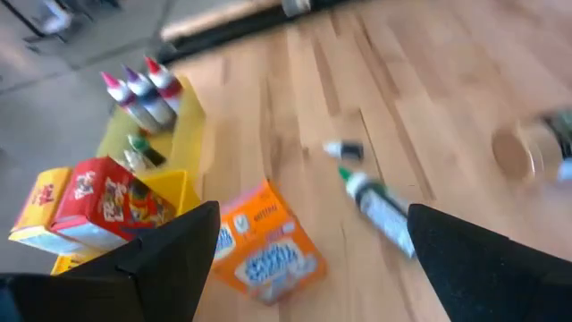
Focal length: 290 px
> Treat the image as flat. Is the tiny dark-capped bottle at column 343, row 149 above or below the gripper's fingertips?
above
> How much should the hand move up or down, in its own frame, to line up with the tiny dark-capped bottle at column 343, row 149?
down: 1.9 inches
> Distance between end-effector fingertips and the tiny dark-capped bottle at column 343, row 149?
9.7 inches
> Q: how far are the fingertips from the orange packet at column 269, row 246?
4.3 inches
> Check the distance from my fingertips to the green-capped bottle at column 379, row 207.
7.2 inches
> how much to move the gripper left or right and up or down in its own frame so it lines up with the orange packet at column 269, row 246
left: 0.9 inches; down: 2.8 inches
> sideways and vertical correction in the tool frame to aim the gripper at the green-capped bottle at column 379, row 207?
right: 3.0 inches; down: 3.1 inches
